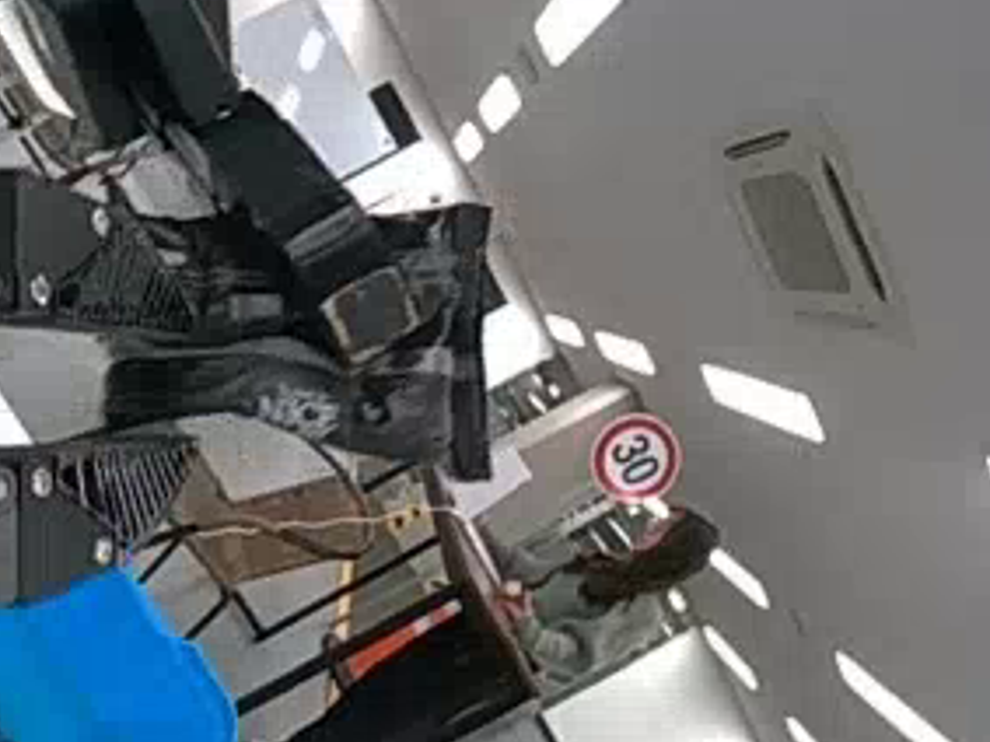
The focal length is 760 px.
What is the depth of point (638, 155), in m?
4.189
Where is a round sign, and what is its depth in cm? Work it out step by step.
Position in the image: (638, 449)
Edge pixels: (592, 458), (680, 458)
Span in the image = 680 − 592 = 88 px
Actual span ≈ 42.3 cm
Depth = focal length × actual span ÷ span in the image = 760 × 42.3 ÷ 88 = 365.3 cm
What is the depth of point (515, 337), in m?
8.245
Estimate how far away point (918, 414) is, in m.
3.059
